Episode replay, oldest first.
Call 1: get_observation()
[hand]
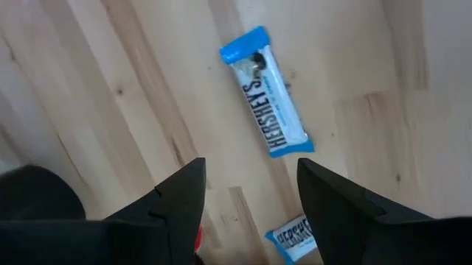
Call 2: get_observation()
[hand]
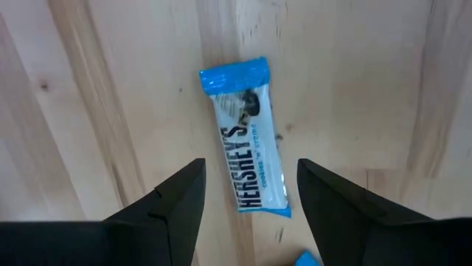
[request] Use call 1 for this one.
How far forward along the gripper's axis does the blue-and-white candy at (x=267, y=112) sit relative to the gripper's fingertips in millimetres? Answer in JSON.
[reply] {"value_mm": 69}
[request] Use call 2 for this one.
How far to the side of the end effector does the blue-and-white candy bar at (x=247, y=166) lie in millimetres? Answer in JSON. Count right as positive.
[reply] {"right_mm": -4}
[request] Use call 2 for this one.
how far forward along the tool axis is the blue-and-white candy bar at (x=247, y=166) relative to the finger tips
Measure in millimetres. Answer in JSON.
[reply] {"value_mm": 20}
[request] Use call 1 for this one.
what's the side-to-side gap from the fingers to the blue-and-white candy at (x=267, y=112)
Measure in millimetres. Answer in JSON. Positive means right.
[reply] {"right_mm": 13}
